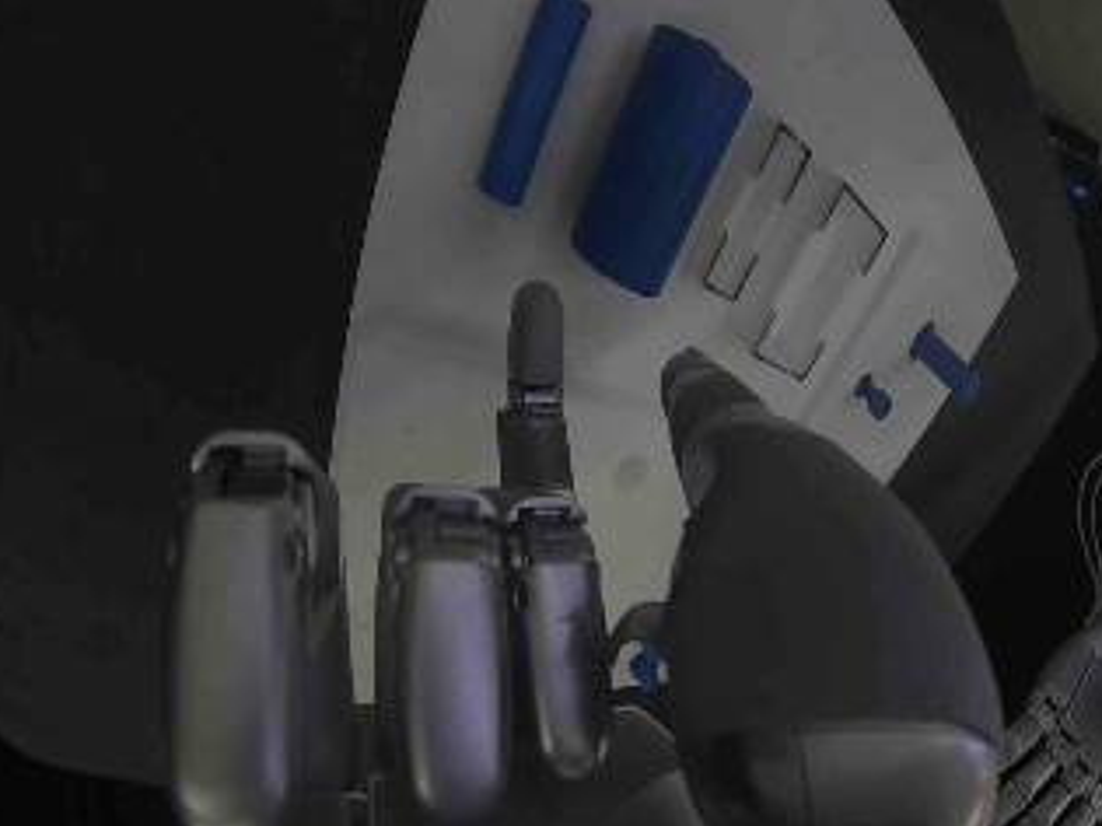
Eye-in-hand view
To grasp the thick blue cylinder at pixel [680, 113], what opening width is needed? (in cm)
2.9 cm
